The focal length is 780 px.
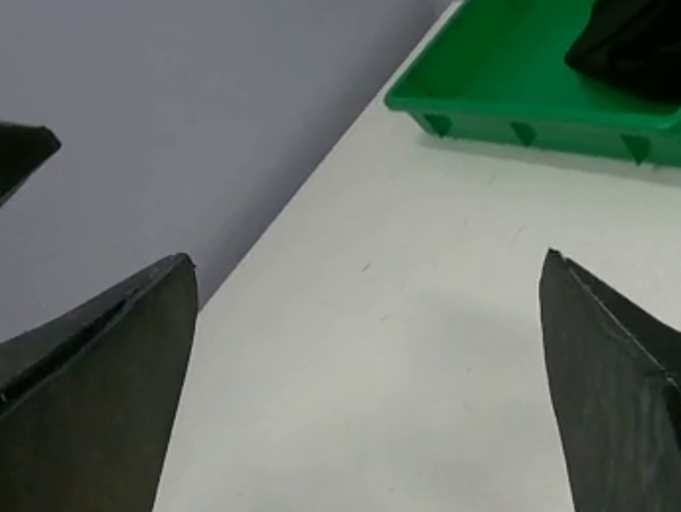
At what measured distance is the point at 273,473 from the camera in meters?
0.639

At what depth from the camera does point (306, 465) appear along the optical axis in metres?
0.618

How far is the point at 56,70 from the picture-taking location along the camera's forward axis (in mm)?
812

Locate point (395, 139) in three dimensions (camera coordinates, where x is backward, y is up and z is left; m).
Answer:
(-0.852, 0.129, -0.062)

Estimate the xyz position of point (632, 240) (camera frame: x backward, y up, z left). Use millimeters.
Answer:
(-536, 11, -206)

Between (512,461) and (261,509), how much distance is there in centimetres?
22.3

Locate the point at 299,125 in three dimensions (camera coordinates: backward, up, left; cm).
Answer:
(-96.6, 16.3, 5.1)

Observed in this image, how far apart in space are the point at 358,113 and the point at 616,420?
3.064 ft

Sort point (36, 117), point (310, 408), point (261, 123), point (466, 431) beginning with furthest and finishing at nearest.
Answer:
point (261, 123)
point (36, 117)
point (310, 408)
point (466, 431)

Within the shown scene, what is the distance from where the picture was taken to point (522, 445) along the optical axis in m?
0.493

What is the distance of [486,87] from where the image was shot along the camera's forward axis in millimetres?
791

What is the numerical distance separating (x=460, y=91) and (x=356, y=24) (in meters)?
0.234

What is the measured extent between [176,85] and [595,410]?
2.726 feet

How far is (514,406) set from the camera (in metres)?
0.517

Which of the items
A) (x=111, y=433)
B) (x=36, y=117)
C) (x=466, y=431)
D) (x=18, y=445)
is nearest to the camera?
(x=18, y=445)

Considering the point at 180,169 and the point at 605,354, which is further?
the point at 180,169

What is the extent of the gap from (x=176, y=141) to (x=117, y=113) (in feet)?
0.238

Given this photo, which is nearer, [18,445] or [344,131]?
[18,445]

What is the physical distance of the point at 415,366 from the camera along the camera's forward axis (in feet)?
1.984

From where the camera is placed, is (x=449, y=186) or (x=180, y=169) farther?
(x=180, y=169)

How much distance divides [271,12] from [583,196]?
19.30 inches

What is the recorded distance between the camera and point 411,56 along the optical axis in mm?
969

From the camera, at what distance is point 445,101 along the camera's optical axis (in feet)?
2.333
